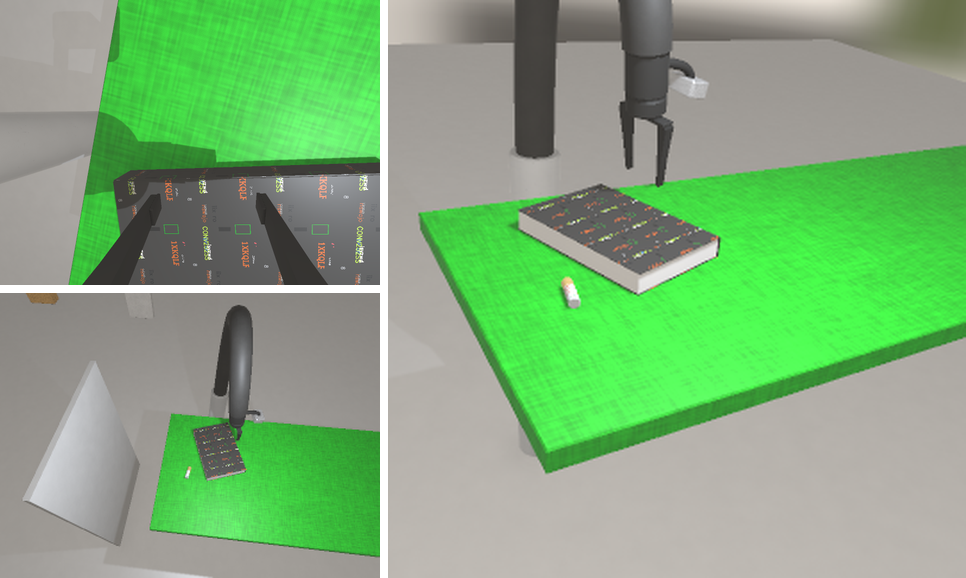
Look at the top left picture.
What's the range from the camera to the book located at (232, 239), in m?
About 0.167 meters
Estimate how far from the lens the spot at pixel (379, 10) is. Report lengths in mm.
About 142 millimeters
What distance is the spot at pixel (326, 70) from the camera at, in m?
About 0.157 meters
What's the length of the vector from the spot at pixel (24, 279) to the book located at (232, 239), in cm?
About 155.1 centimeters
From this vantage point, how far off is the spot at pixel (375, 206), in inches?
About 5.4 inches
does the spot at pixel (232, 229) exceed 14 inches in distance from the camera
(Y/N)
N
